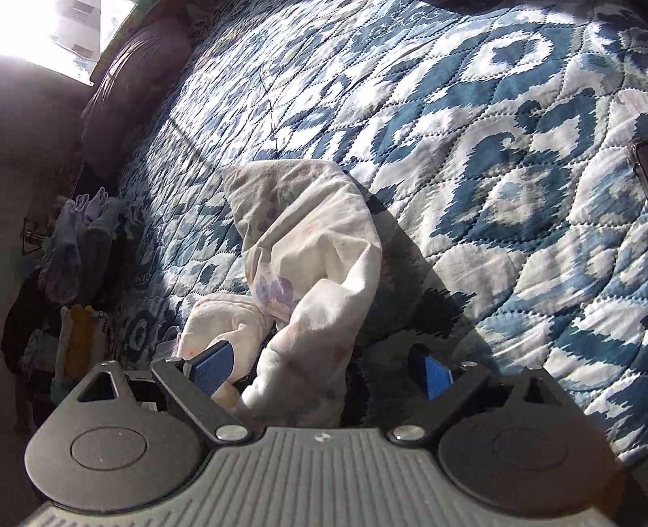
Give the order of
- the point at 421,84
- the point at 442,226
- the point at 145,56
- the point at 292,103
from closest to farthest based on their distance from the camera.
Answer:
the point at 442,226 → the point at 421,84 → the point at 292,103 → the point at 145,56

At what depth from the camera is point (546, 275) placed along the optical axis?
0.125 metres

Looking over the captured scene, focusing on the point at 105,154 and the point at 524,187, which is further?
the point at 105,154

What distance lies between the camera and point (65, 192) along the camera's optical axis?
1.270 m

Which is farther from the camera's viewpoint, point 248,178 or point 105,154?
point 105,154

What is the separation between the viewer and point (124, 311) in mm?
515

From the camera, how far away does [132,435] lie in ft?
0.158

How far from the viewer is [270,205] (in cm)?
21.2

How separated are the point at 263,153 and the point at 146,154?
2.329 feet

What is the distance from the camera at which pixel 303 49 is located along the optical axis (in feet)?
1.068

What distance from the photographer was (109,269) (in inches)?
21.52

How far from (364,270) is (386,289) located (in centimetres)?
4.9

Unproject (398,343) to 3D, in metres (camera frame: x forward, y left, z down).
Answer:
(0.172, -0.047, 0.041)

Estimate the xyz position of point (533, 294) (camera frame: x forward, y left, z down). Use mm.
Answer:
(129, -111, 10)

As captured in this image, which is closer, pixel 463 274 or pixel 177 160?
pixel 463 274

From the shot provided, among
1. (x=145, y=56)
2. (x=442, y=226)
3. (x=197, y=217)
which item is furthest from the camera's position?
(x=145, y=56)

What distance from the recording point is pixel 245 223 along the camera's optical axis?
0.215 m

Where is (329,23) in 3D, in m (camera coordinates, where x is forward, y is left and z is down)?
(0.310, -0.014, -0.346)

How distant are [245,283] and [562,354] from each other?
255 millimetres

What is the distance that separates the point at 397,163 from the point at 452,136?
1.79 inches

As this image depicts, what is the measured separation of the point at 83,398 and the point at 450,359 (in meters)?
0.166

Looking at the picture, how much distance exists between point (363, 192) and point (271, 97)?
0.754 feet

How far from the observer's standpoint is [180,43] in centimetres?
85.4
